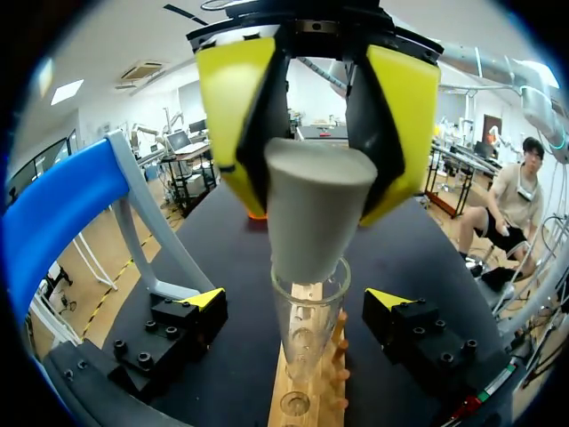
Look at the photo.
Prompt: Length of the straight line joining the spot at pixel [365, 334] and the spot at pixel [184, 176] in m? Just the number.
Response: 2.76

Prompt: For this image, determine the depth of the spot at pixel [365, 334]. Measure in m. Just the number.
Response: 0.21

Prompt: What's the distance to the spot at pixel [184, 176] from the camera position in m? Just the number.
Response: 2.29

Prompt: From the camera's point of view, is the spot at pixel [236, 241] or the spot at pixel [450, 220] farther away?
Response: spot at pixel [450, 220]

